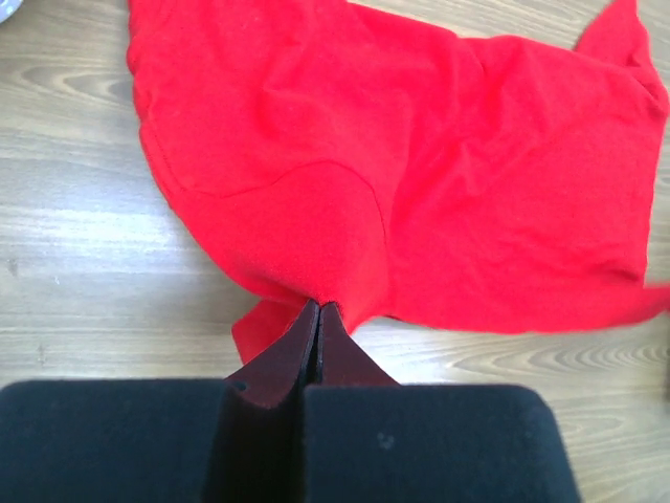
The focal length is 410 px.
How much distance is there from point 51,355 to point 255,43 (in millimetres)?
269

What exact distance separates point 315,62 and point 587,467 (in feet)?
1.619

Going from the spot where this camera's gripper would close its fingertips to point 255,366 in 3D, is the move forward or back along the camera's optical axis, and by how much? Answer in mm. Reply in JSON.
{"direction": "back", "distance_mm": 64}

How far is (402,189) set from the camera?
358mm

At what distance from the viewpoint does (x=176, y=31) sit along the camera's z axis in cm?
29.8

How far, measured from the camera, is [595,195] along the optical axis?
430 mm

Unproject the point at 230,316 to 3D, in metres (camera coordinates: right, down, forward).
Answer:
(-0.082, 0.046, 0.314)

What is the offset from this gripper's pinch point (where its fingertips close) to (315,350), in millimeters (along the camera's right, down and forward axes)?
(1, 4, -48)

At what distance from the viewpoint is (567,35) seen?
1.476ft

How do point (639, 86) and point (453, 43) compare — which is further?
point (639, 86)

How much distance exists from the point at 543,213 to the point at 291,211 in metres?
0.262

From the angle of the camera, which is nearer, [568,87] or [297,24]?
[297,24]

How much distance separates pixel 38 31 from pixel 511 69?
0.394 m

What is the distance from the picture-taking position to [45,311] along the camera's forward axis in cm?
27.3

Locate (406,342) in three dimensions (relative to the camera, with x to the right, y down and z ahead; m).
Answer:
(0.062, 0.076, 0.367)

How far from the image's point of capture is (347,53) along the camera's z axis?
1.116 ft

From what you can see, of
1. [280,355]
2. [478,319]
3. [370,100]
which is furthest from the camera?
[478,319]

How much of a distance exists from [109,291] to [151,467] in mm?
297

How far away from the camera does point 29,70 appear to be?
0.274m

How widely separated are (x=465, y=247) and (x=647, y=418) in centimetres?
32.8

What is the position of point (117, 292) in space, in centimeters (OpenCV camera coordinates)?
(-15.6, 2.6, 28.9)

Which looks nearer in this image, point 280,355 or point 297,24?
point 280,355

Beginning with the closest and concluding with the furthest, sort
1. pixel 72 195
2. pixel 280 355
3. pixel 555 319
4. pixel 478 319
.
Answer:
pixel 280 355 < pixel 72 195 < pixel 478 319 < pixel 555 319

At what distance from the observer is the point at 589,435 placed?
17.37 inches

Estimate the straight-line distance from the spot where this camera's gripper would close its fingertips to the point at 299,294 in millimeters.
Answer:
146

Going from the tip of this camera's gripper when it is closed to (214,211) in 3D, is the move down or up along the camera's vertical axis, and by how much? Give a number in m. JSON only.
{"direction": "up", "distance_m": 0.051}

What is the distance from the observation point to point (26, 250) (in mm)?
270
